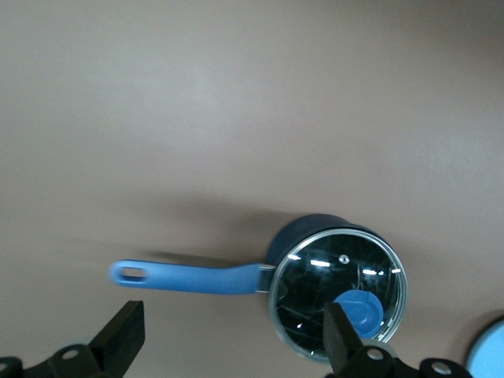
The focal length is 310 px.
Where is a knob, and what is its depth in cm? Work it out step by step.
Position in the image: (355, 312)
Edges: (348, 291), (378, 330)
Size in pixels = sqrt((378 - 348)**2 + (330 - 291)**2) = 49 px
True size ~ 5.4 cm
Depth = focal length * true size / size in pixels = 310 * 5.4 / 49 = 34.2 cm
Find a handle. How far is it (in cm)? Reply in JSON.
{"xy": [189, 276], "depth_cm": 34.1}
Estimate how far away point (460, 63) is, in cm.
42.7
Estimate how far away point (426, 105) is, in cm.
43.2
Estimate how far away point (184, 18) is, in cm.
37.7
